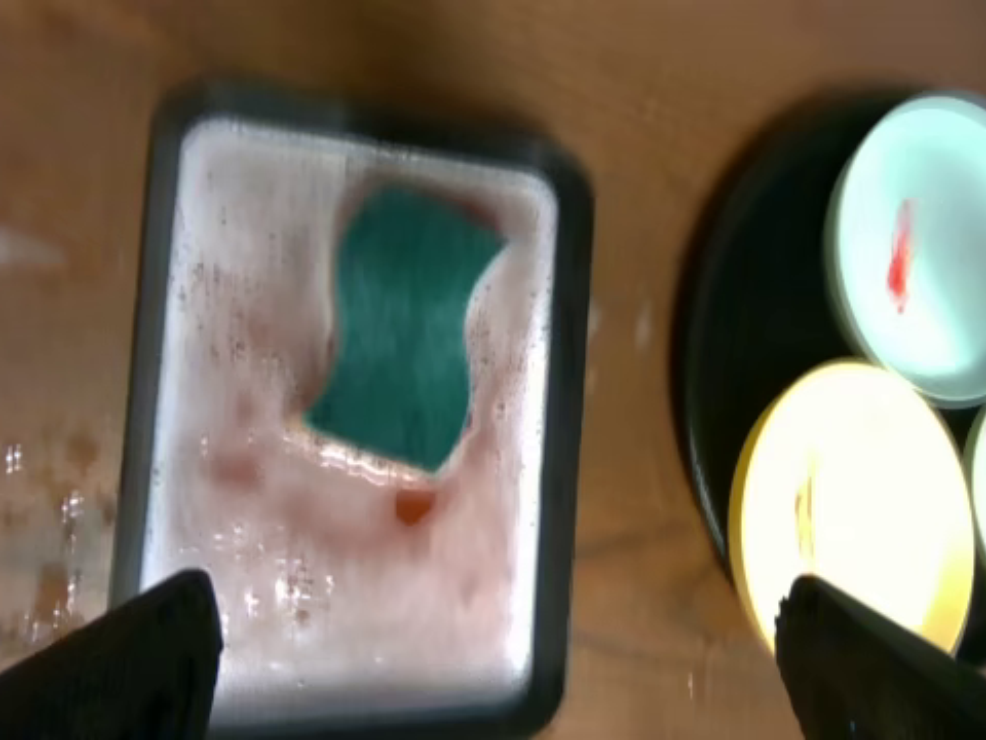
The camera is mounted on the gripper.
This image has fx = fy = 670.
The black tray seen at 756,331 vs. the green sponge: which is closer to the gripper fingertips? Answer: The green sponge
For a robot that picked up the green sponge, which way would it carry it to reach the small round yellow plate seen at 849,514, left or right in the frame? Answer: Right
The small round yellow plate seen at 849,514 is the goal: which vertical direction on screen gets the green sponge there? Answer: Down
